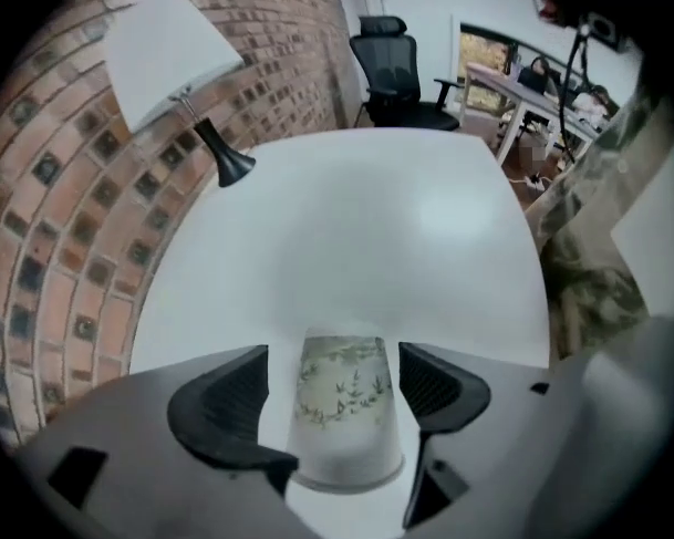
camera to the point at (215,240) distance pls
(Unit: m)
0.225 m
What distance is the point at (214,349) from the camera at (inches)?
6.1 in
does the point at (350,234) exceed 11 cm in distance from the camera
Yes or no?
yes
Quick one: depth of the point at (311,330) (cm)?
14.5 cm
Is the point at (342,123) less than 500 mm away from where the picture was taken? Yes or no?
no
